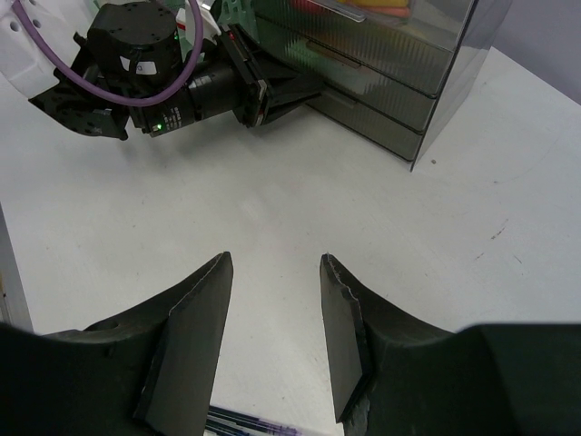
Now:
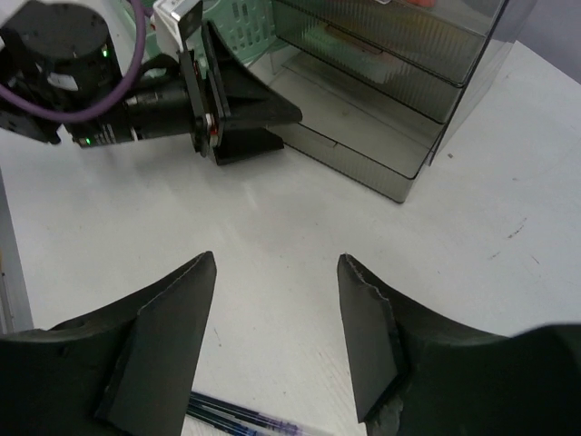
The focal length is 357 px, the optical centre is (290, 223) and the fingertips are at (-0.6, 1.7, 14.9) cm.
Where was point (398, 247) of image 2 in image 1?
[387, 252]
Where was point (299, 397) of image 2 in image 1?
[297, 401]
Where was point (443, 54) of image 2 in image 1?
[416, 68]
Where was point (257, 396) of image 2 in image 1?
[257, 403]
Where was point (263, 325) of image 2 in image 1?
[260, 333]
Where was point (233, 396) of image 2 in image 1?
[234, 404]
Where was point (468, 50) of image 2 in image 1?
[439, 63]
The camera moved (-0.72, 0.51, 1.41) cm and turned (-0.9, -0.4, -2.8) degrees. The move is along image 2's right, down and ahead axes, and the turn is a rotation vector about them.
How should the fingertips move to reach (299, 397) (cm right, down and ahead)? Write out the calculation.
Same point in image 1: (297, 401)
Lens distortion: small
Without the rotation = (297, 401) rotated by (0.9, 0.4, 2.8) degrees = (291, 394)
Disparity in x = 291 - 299 = -8 px, too small to triangulate
Estimated depth ≈ 30.5 cm
Right of the camera ≈ 0.7 cm
Down from the camera ≈ 15.0 cm
Offset = (right, down, depth) - fingertips = (0.7, 15.0, 30.5) - (-0.6, 1.7, 14.9) = (1.3, 13.3, 15.6) cm
Between the fingers? no
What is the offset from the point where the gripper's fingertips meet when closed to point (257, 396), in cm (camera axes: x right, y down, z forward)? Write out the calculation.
Same point in image 1: (257, 403)
Lens distortion: small
Without the rotation = (257, 403) rotated by (0.9, 0.4, 2.8) degrees = (251, 394)
Disparity in x = 251 - 257 = -6 px, too small to triangulate
Estimated depth ≈ 30.7 cm
Right of the camera = (x - centre x) · depth / focal length = (257 - 290) · 30.7 / 357 = -2.8 cm
Down from the camera = (y - centre y) · depth / focal length = (396 - 223) · 30.7 / 357 = 14.9 cm
Offset = (right, down, depth) - fingertips = (-2.8, 14.9, 30.7) - (-0.6, 1.7, 14.9) = (-2.2, 13.2, 15.8) cm
Between the fingers? no
